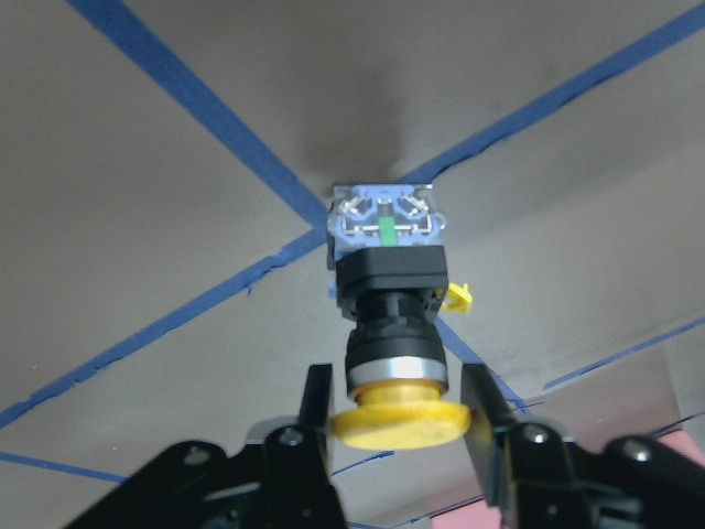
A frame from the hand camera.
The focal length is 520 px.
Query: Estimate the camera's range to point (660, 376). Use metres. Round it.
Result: 0.40 m.
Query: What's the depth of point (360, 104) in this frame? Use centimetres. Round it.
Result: 16 cm.
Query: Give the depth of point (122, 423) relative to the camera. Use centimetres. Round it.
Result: 28 cm.
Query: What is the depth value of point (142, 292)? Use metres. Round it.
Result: 0.20 m.
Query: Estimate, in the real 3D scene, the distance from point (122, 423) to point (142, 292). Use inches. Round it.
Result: 5 in.
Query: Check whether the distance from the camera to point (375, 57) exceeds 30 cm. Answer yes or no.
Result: No.
